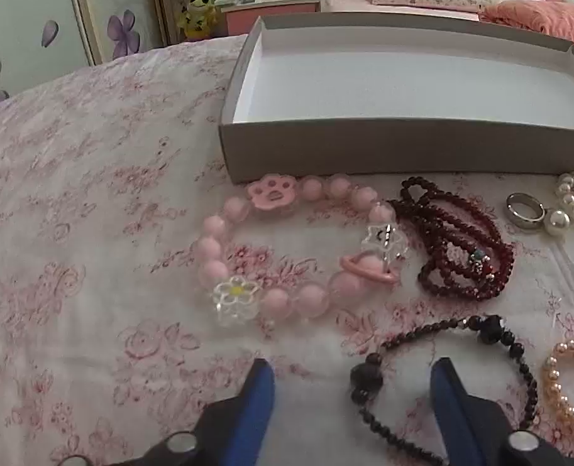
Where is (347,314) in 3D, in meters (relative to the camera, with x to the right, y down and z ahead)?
(0.022, 0.030, 0.139)

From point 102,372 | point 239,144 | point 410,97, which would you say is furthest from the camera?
point 410,97

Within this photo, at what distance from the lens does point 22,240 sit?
192mm

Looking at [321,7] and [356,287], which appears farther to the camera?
[321,7]

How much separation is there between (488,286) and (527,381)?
0.138 feet

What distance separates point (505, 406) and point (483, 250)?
71mm

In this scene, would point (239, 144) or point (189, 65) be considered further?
point (189, 65)

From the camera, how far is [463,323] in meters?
0.125

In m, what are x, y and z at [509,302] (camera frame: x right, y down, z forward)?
(0.088, 0.026, 0.133)

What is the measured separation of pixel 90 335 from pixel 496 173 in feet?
0.706

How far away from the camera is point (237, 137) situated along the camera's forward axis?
0.176 meters

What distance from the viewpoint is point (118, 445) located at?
111 mm

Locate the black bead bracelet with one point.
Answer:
[505,348]

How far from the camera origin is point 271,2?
5.321ft

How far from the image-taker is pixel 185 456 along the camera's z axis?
6.9 cm

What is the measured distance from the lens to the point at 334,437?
10.8 cm

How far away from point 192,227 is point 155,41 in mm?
2114

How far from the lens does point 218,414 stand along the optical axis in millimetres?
86
